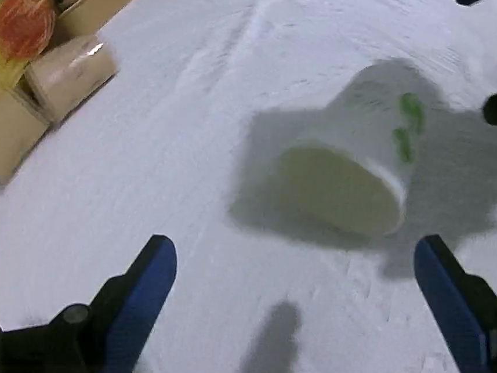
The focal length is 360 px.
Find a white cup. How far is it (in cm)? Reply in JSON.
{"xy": [348, 170], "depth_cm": 15.9}
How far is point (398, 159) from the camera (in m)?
0.161
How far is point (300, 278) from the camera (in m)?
0.193
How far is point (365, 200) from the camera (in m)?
0.169
